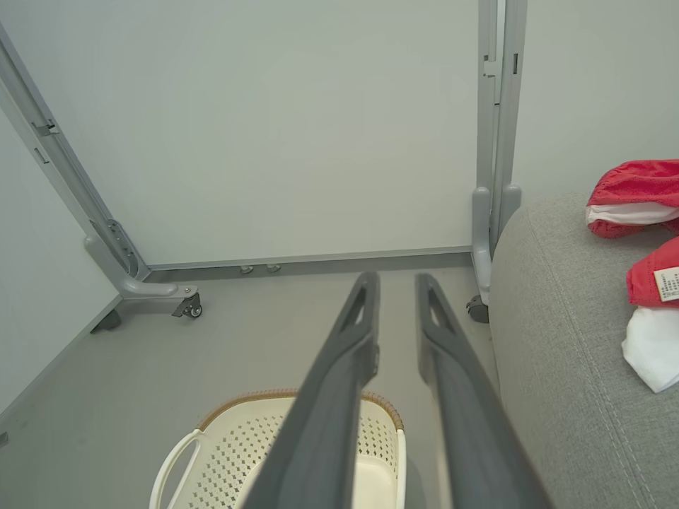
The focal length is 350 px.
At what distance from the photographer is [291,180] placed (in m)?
0.846

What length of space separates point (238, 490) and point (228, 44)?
790mm

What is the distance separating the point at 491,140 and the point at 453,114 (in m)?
0.101

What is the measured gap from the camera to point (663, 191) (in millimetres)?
291

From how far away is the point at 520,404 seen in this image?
358 millimetres

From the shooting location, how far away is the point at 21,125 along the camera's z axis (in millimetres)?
766

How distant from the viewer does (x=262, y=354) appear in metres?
0.811

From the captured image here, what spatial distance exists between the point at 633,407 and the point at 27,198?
104.9 centimetres

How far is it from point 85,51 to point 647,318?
1.041 meters

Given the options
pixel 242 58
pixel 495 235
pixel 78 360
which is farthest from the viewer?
pixel 78 360

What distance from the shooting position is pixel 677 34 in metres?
0.519

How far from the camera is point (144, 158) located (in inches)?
34.80

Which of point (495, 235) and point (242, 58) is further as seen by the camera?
point (495, 235)

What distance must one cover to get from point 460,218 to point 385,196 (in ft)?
0.625

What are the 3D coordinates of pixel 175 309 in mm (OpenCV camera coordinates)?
(-416, 141, 942)

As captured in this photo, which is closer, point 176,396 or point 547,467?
point 547,467

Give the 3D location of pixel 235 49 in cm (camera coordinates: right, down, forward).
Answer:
(-20.4, -40.4, 70.4)

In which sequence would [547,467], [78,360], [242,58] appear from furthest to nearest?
[78,360], [242,58], [547,467]

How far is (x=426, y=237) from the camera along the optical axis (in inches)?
33.92

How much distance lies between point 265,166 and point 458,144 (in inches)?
17.44

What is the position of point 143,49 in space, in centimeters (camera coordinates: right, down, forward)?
(-39.6, -41.6, 73.7)

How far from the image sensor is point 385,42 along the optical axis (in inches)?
25.21

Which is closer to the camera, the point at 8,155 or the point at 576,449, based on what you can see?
the point at 576,449
